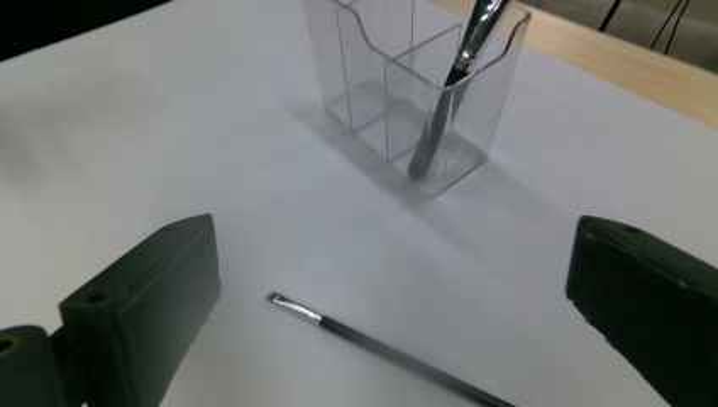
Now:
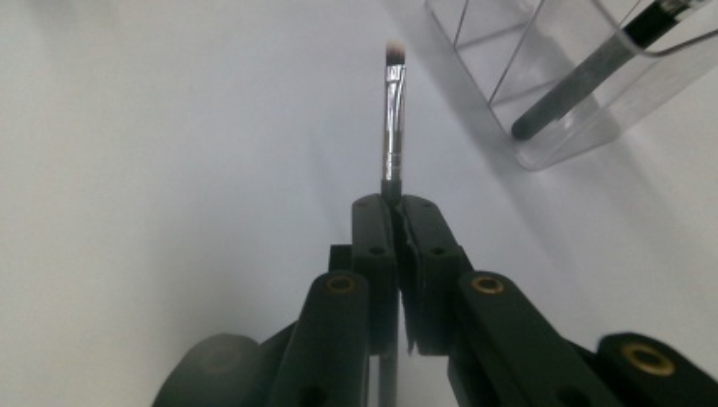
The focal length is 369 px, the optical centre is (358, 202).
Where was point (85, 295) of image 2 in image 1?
out of view
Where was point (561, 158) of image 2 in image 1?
[450, 182]
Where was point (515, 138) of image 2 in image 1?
[413, 178]
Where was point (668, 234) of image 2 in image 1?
[546, 214]
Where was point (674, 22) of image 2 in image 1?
[469, 74]
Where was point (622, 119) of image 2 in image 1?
[474, 141]
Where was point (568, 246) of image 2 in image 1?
[478, 243]
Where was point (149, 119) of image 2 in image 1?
[117, 242]
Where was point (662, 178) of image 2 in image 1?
[528, 178]
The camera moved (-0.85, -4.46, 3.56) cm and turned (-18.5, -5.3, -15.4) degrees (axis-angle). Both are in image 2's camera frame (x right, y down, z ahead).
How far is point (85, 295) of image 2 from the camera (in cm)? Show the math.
Match in image 1: out of view, so can't triangulate
Estimated depth ≈ 17.5 cm
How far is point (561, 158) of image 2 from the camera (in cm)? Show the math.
Match in image 1: (450, 182)
Lens distortion: small
With the camera's turn undone = (450, 182) rotated by (18.5, 5.3, 15.4) degrees = (513, 88)
Shift in y = 88 - 158 = -70 px
Pixels from centre = 88 - 202 = -114 px
Depth = (focal length * move down - pixels from centre * move ahead) / shift = (369 * (-4.46) - (-114) * 3.56) / (-70) = (-1645.74 - (-405.84)) / (-70) = -1239.9 / (-70) = 17.7 cm
